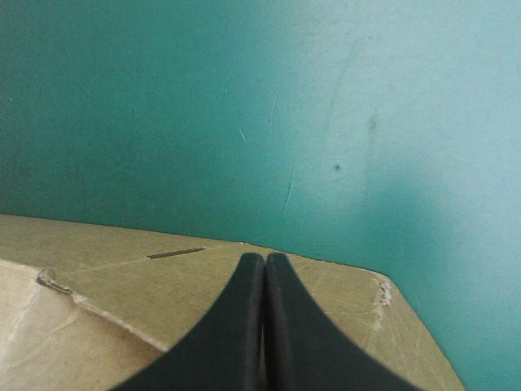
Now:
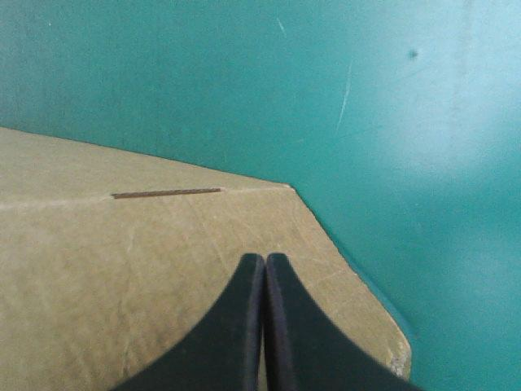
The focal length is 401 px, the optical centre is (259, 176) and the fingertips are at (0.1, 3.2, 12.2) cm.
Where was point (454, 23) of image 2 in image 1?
[363, 150]
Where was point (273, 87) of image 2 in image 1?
[233, 177]
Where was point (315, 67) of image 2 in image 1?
[267, 166]
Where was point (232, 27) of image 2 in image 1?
[200, 129]
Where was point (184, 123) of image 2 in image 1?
[151, 200]
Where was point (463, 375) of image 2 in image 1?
out of view
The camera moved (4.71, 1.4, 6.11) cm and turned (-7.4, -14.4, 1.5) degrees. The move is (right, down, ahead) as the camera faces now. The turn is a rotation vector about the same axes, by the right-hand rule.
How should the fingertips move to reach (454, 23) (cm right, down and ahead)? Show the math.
Match in image 1: (363, 150)
Lens distortion: small
Without the rotation = (363, 150) rotated by (7.4, 14.4, -1.5) degrees = (483, 87)
Disparity in y = 87 − 23 = 64 px
Pixels from centre = 87 − 176 = -89 px
Depth = (focal length × move down − pixels from centre × move ahead) / disparity = (401 × 1.4 − (-89) × 6.11) / 64 = (561.4 − (-543.79)) / 64 = 1105.19 / 64 = 17.3 cm
Right of the camera = (x − centre x) × depth / focal length = (454 − 259) × 17.3 / 401 = 8.4 cm
Down from the camera = (y − centre y) × depth / focal length = (23 − 176) × 17.3 / 401 = -6.6 cm
From the fingertips = (right, down, depth) − fingertips = (8.4, -6.6, 17.3) − (0.1, 3.2, 12.2) = (8.3, -9.8, 5.1) cm
Between the fingers? no
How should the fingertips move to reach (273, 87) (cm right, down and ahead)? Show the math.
Match in image 1: (233, 177)
Lens distortion: small
Without the rotation = (233, 177) rotated by (7.4, 14.4, -1.5) degrees = (334, 124)
Disparity in x = 334 − 273 = 61 px
Pixels from centre = 334 − 259 = 75 px
Depth = (focal length × move right − pixels from centre × move ahead) / disparity = (401 × 4.71 − 75 × 6.11) / 61 = (1888.71 − 458.25) / 61 = 1430.46 / 61 = 23.5 cm
Right of the camera = (x − centre x) × depth / focal length = (273 − 259) × 23.5 / 401 = 0.8 cm
Down from the camera = (y − centre y) × depth / focal length = (87 − 176) × 23.5 / 401 = -5.2 cm
From the fingertips = (right, down, depth) − fingertips = (0.8, -5.2, 23.5) − (0.1, 3.2, 12.2) = (0.7, -8.4, 11.3) cm
Between the fingers? no
